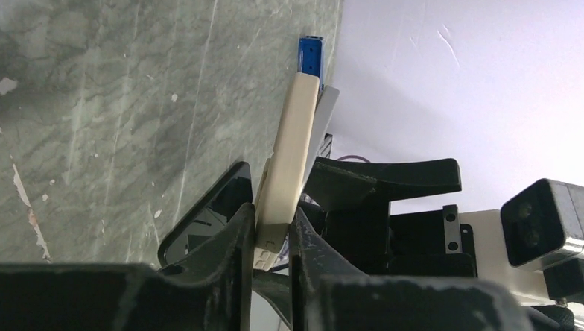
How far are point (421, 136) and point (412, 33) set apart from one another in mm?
214

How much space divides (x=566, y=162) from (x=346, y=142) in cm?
43.9

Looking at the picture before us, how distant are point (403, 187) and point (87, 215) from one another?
203 mm

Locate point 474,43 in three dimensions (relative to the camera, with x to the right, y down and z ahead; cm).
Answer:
(34.2, -22.7, 60.5)

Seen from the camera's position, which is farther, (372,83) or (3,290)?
(372,83)

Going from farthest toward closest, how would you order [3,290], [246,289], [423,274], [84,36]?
[423,274], [84,36], [246,289], [3,290]

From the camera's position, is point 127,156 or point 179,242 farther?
point 179,242

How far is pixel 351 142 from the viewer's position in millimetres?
787

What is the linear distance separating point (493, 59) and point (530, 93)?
3.72 inches

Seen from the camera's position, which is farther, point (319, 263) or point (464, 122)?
point (464, 122)

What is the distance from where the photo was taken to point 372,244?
8.73 inches

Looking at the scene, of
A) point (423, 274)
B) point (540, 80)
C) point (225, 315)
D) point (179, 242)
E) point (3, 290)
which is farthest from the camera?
point (540, 80)

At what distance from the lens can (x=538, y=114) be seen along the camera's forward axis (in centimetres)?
61.1

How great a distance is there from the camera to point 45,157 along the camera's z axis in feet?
0.544

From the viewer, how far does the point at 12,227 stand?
0.159 metres

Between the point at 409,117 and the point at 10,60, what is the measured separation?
0.685 m

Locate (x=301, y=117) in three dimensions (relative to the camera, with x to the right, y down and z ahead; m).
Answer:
(0.004, -0.019, 0.129)

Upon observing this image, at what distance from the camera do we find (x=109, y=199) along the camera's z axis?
0.696ft

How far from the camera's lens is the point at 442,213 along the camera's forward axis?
0.721 feet

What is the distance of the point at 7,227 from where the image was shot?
0.157 m

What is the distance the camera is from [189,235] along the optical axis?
306mm

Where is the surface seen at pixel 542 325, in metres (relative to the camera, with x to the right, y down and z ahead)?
(0.163, 0.104, 0.207)

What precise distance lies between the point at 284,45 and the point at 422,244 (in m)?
0.301
